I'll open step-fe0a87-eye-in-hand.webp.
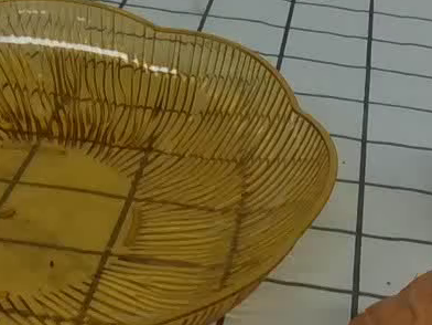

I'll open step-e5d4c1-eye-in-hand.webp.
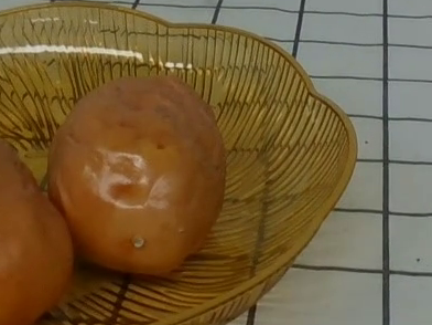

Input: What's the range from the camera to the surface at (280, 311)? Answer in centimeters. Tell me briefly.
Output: I'd estimate 35.7 cm.
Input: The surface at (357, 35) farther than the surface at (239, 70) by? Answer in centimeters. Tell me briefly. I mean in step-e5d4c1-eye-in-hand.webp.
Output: About 10.2 cm further away.
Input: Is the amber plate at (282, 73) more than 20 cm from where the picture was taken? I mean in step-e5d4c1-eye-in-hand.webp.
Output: yes
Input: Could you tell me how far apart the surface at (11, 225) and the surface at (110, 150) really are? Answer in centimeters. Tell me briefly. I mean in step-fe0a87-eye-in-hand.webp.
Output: Looks like 6.8 cm.
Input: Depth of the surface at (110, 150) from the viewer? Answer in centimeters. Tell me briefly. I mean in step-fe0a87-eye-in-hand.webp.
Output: About 44.9 cm.
